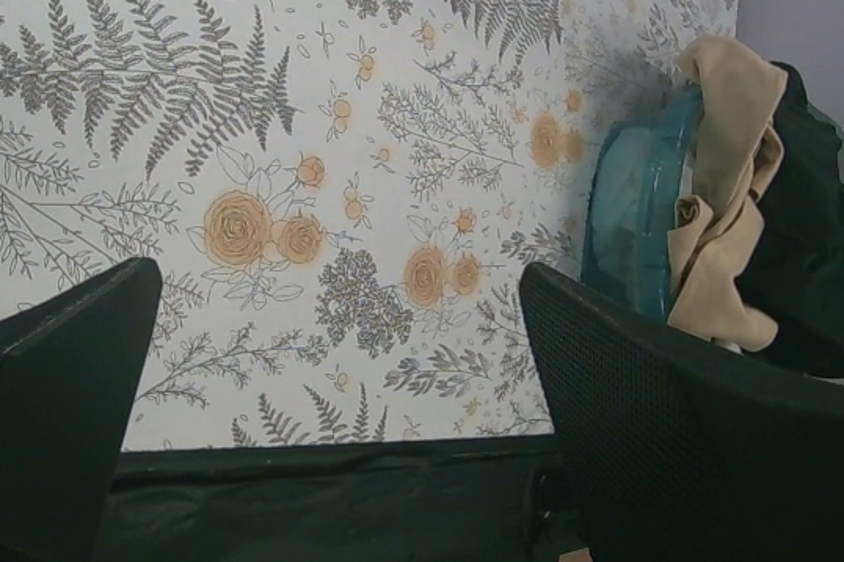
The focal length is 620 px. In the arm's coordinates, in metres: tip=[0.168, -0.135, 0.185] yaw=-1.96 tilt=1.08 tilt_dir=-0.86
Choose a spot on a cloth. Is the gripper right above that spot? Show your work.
Cloth: pixel (738, 148)
Spot straight below the gripper: (94, 248)
Offset right in the image ≈ 0.425 m
Offset up in the image ≈ 0.068 m
Image right, in the arm's axes = (cos(yaw), sin(yaw)) = (cos(-1.96), sin(-1.96)) = (-0.379, -0.925)
Image up, in the arm's axes = (-sin(yaw), cos(yaw)) = (0.925, -0.379)
Move = offset right × image right + offset up × image up = 0.425 × (-0.379, -0.925) + 0.068 × (0.925, -0.379) = (-0.098, -0.419) m
Goal = tip + move = (0.168, -0.135) + (-0.098, -0.419) = (0.070, -0.554) m
Length of the move = √((-0.098)² + (-0.419)²) = 0.430 m
Lined up (within 0.02 m)? 0.430 ≥ 0.02, so no
